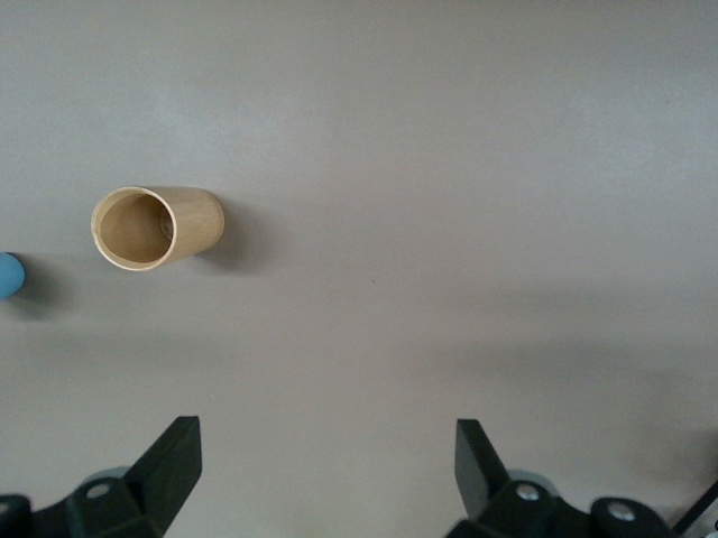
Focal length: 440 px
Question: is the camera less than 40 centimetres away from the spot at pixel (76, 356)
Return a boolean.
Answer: false

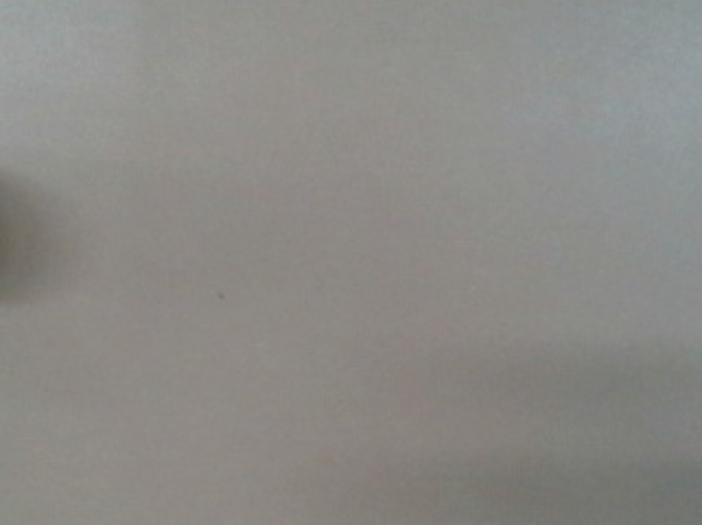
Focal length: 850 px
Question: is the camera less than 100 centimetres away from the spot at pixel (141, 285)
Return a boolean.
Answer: true

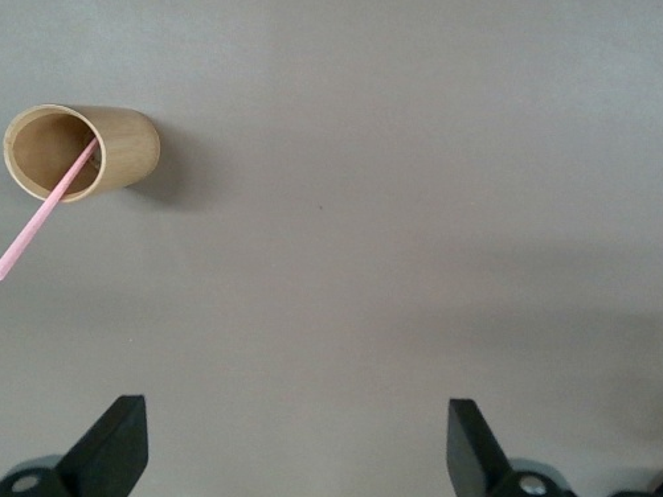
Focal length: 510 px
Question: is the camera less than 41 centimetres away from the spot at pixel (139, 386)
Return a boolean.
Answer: false

